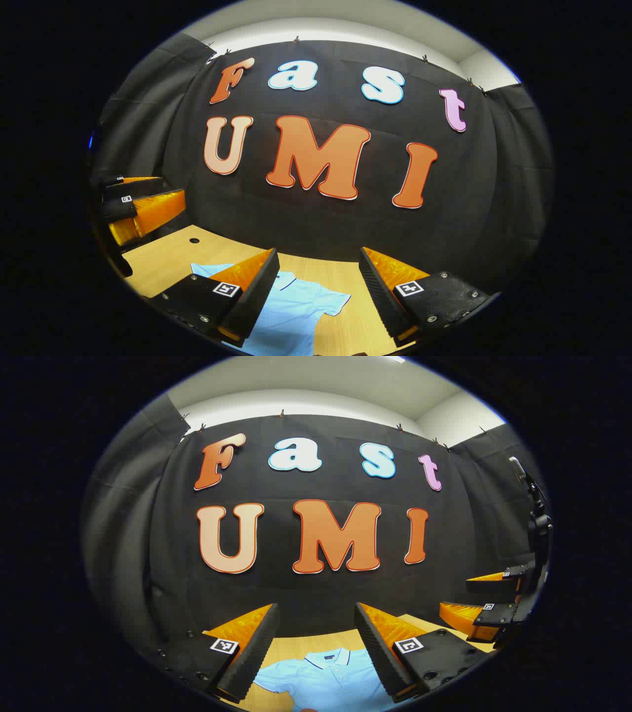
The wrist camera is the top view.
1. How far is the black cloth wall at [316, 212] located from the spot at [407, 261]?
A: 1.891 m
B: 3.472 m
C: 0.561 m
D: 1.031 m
C
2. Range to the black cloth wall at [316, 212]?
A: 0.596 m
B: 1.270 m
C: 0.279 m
A
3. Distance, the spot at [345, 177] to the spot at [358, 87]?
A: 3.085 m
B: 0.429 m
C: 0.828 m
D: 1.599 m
B
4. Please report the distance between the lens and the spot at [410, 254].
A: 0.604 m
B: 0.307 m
A
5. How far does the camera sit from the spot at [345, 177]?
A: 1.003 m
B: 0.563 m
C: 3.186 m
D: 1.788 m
B
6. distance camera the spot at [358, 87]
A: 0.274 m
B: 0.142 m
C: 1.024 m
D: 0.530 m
D
